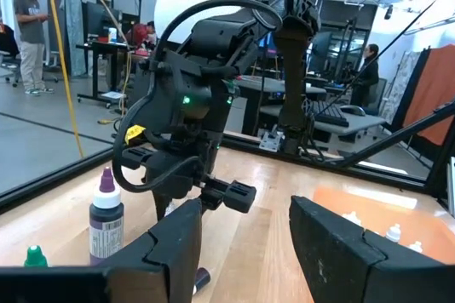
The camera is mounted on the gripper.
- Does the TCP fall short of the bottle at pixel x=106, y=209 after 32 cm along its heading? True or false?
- false
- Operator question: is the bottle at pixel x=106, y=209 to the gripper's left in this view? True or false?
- true
